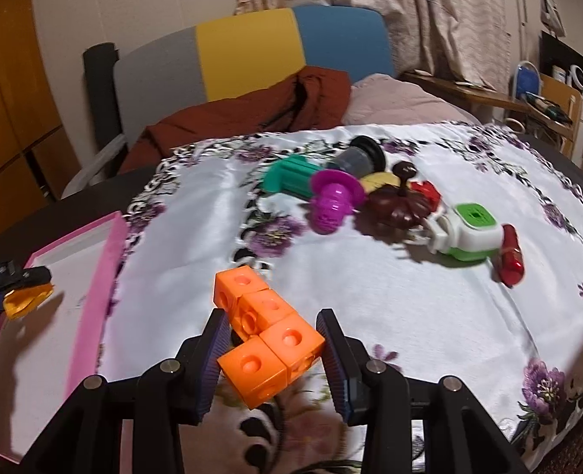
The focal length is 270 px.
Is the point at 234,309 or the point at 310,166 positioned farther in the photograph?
the point at 310,166

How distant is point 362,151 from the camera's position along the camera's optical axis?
0.948 feet

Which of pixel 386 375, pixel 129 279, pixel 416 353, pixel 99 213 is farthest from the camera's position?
pixel 99 213

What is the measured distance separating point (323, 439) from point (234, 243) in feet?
0.636

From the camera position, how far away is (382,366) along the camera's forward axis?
7.9 centimetres

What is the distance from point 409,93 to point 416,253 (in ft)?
2.108

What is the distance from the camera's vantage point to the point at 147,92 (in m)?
0.811

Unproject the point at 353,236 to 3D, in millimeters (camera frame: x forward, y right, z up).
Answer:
(244, 58, 1)

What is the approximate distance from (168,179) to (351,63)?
0.869 m

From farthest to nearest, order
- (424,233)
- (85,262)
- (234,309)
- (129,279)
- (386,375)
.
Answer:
(85,262) → (129,279) → (424,233) → (234,309) → (386,375)

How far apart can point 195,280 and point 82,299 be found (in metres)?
0.140

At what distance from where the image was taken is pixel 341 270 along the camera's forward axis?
212 millimetres

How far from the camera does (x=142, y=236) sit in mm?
279

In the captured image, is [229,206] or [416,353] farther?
[229,206]

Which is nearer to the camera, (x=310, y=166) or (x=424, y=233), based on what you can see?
(x=424, y=233)

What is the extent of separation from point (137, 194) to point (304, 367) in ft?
1.298

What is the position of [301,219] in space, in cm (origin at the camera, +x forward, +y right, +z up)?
(26.9, 1.0, 1.8)

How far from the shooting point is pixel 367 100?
67.6cm

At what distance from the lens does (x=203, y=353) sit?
3.27 inches

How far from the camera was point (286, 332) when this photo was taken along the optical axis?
102 mm

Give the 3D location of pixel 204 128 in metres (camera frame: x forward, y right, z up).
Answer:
(0.684, -0.245, 0.312)

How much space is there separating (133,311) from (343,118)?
680 mm

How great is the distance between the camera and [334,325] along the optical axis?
0.106 m
